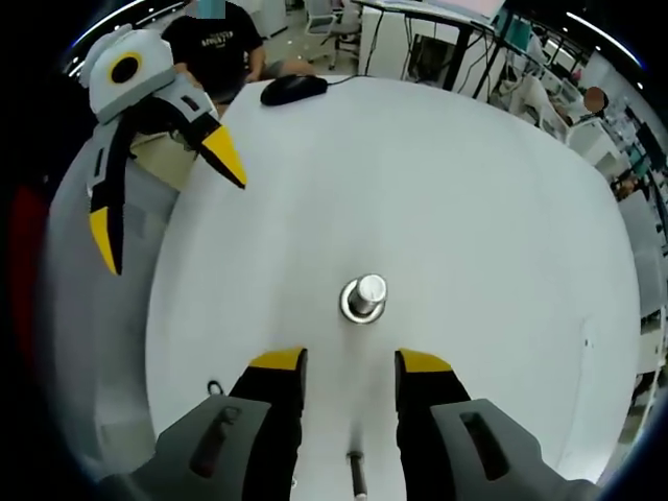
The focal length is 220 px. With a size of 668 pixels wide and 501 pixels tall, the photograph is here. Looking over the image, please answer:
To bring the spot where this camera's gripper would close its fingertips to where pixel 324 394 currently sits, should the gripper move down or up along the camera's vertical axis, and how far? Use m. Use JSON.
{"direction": "down", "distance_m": 0.052}

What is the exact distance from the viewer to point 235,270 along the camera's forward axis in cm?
19.1

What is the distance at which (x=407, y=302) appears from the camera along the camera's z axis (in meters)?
0.182

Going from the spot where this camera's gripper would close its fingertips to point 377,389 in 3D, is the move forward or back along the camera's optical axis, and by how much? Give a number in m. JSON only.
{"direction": "forward", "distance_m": 0.032}

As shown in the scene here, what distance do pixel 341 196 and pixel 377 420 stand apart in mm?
212

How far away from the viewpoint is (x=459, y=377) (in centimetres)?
15.8

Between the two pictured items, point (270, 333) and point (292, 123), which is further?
point (292, 123)

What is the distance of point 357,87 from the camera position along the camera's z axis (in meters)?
0.300

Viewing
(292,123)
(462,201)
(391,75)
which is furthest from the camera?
(391,75)

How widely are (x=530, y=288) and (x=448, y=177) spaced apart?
16.5 centimetres

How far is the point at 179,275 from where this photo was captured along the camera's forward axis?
189 mm

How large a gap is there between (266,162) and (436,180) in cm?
19.9

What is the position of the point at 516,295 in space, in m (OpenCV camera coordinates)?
(0.188, 0.044, 0.182)

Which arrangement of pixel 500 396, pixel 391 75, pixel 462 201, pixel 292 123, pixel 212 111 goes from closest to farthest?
pixel 212 111, pixel 500 396, pixel 462 201, pixel 292 123, pixel 391 75

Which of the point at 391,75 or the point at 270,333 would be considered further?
the point at 391,75

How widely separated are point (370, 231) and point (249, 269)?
0.384ft

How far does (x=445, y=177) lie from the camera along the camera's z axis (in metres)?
0.230

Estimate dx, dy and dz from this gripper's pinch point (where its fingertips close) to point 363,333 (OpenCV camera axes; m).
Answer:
(0.014, 0.003, 0.048)

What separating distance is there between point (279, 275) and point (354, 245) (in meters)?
0.072

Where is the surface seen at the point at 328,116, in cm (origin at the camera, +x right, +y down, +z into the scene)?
(-1.9, -19.4, 26.6)

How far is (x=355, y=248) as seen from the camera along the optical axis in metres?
0.199

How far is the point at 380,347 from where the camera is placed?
0.170 m

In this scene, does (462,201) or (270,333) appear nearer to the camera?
(270,333)

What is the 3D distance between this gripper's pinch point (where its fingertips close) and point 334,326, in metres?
0.052

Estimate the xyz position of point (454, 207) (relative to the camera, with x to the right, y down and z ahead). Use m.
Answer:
(0.123, -0.052, 0.216)

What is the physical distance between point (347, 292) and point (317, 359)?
6.1cm

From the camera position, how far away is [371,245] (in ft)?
0.656
